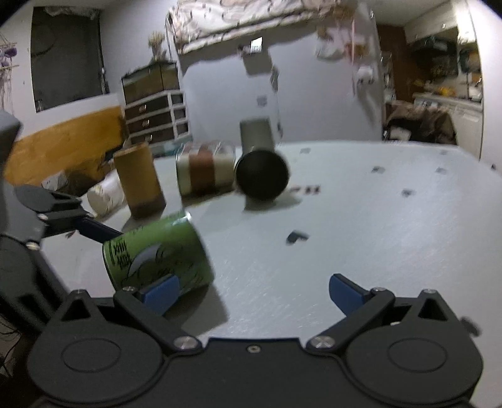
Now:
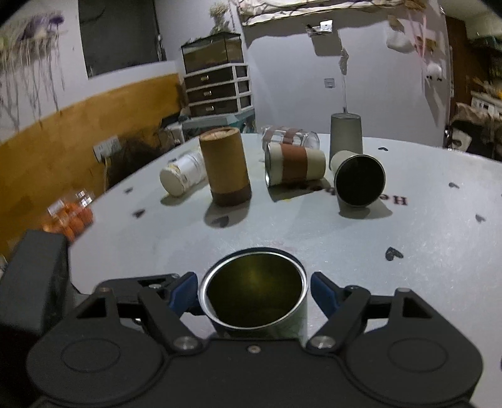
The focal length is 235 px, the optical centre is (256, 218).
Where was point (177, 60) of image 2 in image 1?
[119, 92]
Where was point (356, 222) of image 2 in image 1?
[261, 214]
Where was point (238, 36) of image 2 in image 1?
[175, 64]
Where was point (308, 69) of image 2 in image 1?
[241, 90]
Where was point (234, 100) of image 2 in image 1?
[171, 128]
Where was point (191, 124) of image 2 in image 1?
hidden
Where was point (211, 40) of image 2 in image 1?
[149, 70]
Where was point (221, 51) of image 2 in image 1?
[157, 80]
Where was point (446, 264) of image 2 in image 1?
[363, 238]
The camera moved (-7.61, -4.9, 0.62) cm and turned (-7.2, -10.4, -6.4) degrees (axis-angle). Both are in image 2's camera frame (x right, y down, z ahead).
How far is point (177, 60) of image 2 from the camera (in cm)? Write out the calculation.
Same point in image 1: (119, 92)
Lens distortion: too large to triangulate
Estimated depth ≈ 130.2 cm
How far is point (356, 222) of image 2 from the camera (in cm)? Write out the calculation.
Same point in image 1: (261, 214)
Lens distortion: too large to triangulate
Estimated depth ≈ 31.7 cm
